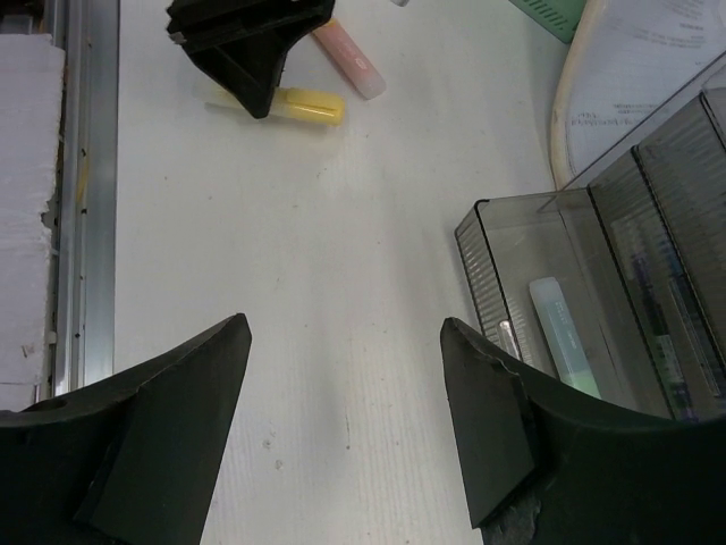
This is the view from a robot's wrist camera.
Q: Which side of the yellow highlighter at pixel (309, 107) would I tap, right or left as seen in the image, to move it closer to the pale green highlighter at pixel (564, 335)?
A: Left.
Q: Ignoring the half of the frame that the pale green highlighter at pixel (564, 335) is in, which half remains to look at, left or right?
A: Left.
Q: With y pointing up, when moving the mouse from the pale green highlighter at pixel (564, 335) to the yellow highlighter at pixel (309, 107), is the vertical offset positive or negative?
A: Positive.
